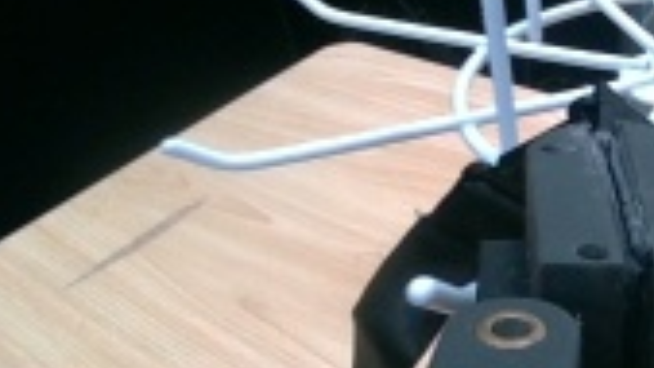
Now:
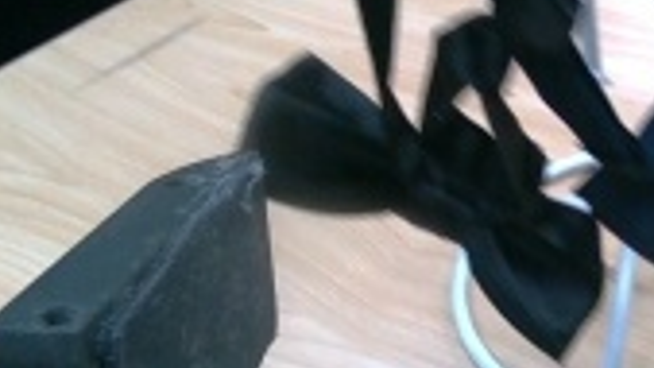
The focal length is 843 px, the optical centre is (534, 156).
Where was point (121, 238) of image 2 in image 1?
on the gripper
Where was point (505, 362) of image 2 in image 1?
out of view
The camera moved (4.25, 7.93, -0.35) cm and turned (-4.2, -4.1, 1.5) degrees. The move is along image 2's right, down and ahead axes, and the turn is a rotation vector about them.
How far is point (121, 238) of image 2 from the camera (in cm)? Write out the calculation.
In image 1: it moves with the camera, so can't triangulate
Depth by eye ≈ 7.7 cm
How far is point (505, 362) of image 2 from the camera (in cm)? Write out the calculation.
In image 1: out of view, so can't triangulate
Depth by eye ≈ 28.2 cm
